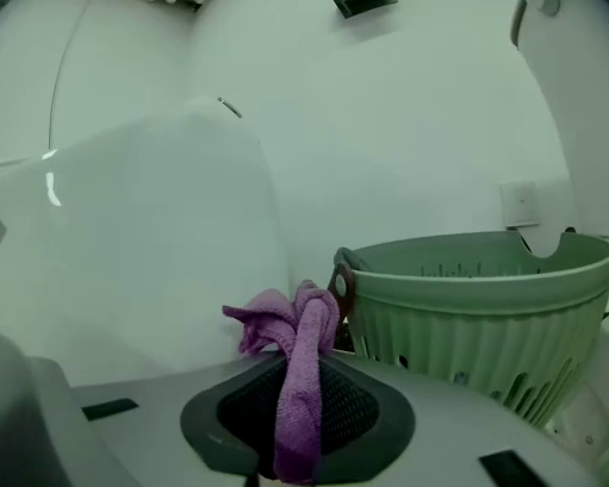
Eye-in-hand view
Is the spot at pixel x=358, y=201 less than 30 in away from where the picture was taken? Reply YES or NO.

YES

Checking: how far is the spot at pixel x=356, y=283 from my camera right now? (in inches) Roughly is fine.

5 in

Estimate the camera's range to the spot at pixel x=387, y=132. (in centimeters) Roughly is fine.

37 cm

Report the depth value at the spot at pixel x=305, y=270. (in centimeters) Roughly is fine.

53 cm

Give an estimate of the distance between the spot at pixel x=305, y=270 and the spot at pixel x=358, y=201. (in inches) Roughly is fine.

10 in

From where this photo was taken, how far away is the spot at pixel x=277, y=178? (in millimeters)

555 mm

